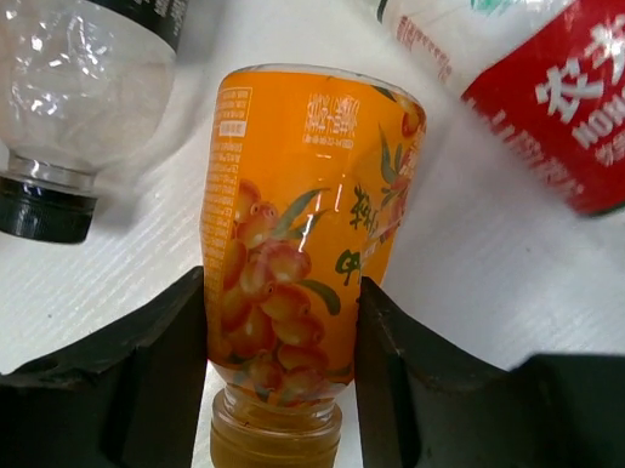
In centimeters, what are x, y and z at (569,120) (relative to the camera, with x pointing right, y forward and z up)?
(6.6, 12.4, 2.9)

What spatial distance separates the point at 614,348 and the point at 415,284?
7.1 centimetres

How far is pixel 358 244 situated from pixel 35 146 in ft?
0.333

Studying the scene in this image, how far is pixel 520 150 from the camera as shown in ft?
0.472

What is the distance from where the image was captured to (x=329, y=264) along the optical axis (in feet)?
0.383

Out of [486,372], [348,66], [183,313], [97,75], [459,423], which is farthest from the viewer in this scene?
[348,66]

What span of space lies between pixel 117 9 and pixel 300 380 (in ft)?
0.374

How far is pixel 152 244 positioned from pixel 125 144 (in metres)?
0.040

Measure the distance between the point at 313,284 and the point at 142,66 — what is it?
8.6cm

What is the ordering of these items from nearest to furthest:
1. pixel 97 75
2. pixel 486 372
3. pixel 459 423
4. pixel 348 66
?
pixel 459 423, pixel 486 372, pixel 97 75, pixel 348 66

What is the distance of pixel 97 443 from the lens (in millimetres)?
65

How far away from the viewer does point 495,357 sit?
0.549 feet

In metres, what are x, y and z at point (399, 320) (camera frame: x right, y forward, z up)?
(0.019, 0.102, -0.018)

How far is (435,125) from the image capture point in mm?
172

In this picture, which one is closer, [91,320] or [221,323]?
[221,323]

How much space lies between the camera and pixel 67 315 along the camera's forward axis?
6.95 inches

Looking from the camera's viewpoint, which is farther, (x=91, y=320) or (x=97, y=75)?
(x=91, y=320)

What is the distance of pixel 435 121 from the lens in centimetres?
17.2

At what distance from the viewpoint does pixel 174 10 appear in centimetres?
14.7

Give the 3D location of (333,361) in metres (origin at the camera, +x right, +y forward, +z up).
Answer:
(0.005, 0.122, -0.033)

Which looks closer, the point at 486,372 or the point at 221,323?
the point at 486,372

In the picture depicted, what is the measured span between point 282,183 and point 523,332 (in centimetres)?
10.8

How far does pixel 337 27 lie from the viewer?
6.90 inches
